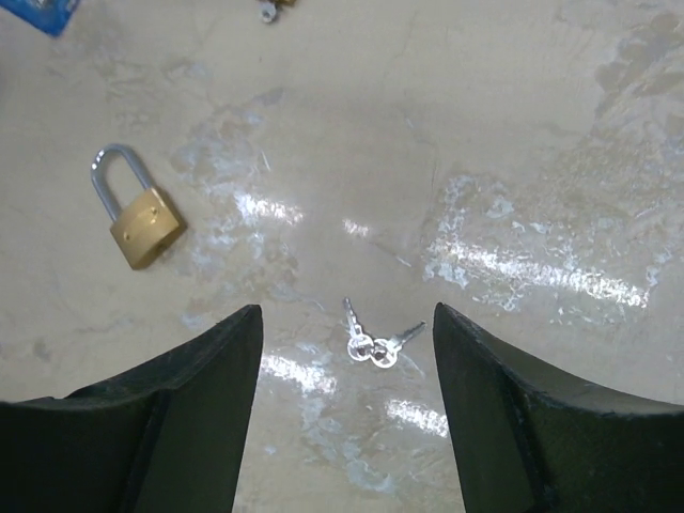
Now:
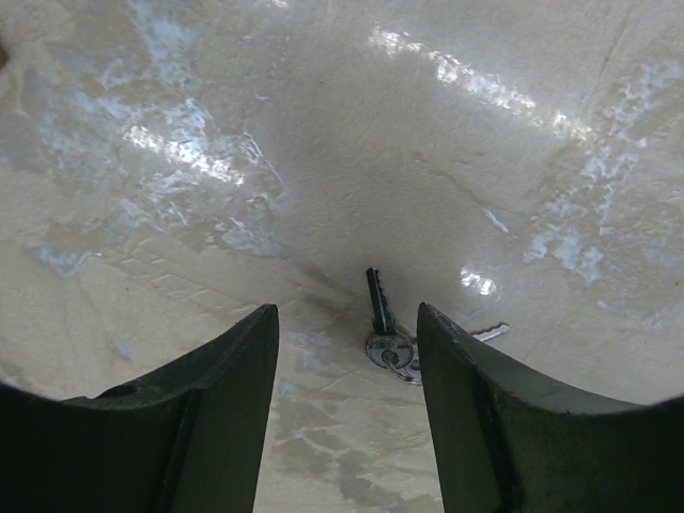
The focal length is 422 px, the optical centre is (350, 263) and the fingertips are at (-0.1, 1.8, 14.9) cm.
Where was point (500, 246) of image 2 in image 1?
[409, 275]
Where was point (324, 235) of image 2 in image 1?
[319, 284]
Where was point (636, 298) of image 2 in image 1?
[494, 292]
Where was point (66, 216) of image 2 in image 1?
[198, 295]
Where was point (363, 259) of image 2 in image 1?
[340, 294]
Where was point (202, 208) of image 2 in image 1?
[261, 280]
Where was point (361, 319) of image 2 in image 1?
[343, 330]
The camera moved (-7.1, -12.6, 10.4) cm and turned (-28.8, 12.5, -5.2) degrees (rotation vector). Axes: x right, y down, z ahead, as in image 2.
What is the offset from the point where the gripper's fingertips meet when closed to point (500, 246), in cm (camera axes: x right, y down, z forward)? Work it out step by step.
Match in image 1: (409, 275)
Lens distortion: small
Without the rotation = (409, 275) rotated by (28.8, -12.5, 5.2) degrees = (325, 48)
Parallax in y = 48 − 246 = -198 px
Pixels from centre = 48 − 263 = -215 px
Depth = (focal length × move down − pixels from centre × move ahead) ÷ parallax = (422 × (-12.6) − (-215) × 10.4) ÷ (-198) = (-5317.2 − (-2236)) ÷ (-198) = -3081.2 ÷ (-198) = 15.6 cm
Right of the camera = (x − centre x) × depth ÷ focal length = (500 − 350) × 15.6 ÷ 422 = 5.5 cm
Down from the camera = (y − centre y) × depth ÷ focal length = (246 − 263) × 15.6 ÷ 422 = -0.6 cm
Offset = (right, down, depth) − fingertips = (5.5, -0.6, 15.6) − (-0.1, 1.8, 14.9) = (5.6, -2.4, 0.7) cm
Would closing now pinch that exact spot? no
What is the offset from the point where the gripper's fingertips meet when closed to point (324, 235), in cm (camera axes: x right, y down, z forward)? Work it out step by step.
Match in image 1: (319, 284)
Lens distortion: small
Without the rotation = (319, 284) rotated by (28.8, -12.5, 5.2) degrees = (221, 44)
Parallax in y = 44 − 235 = -191 px
Pixels from centre = 44 − 263 = -219 px
Depth = (focal length × move down − pixels from centre × move ahead) ÷ parallax = (422 × (-12.6) − (-219) × 10.4) ÷ (-191) = (-5317.2 − (-2277.6)) ÷ (-191) = -3039.6 ÷ (-191) = 15.9 cm
Right of the camera = (x − centre x) × depth ÷ focal length = (324 − 350) × 15.9 ÷ 422 = -1.0 cm
Down from the camera = (y − centre y) × depth ÷ focal length = (235 − 263) × 15.9 ÷ 422 = -1.1 cm
Offset = (right, down, depth) − fingertips = (-1.0, -1.1, 15.9) − (-0.1, 1.8, 14.9) = (-0.9, -2.9, 1.0) cm
Would closing now pinch that exact spot? no
